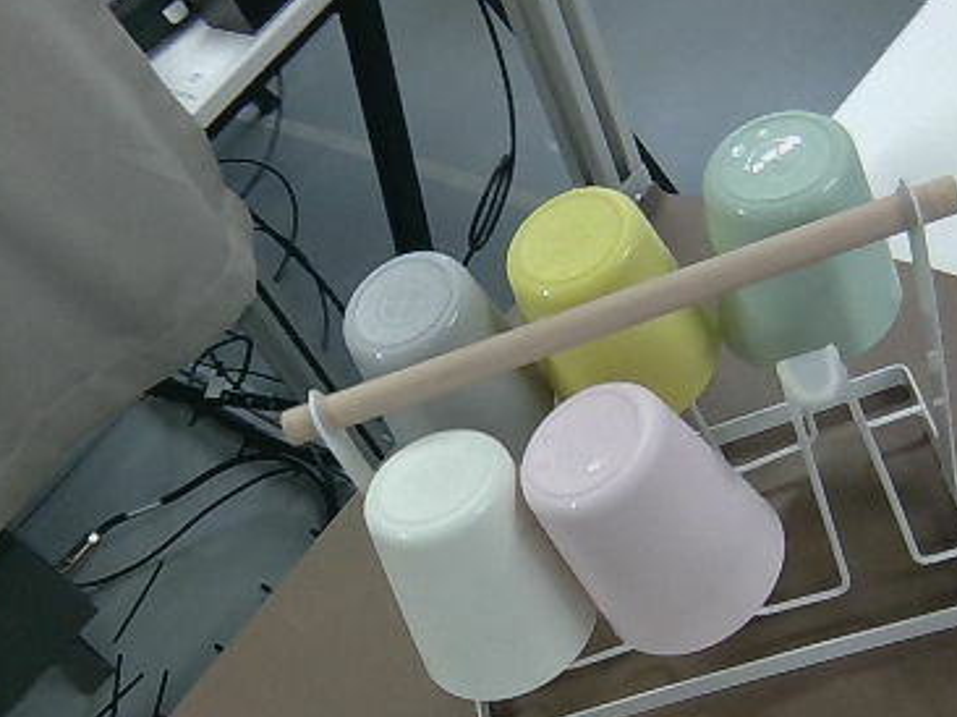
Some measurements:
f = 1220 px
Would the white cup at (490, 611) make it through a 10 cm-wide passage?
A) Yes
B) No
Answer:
A) Yes
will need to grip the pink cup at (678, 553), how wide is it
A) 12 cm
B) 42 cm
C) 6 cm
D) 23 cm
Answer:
C) 6 cm
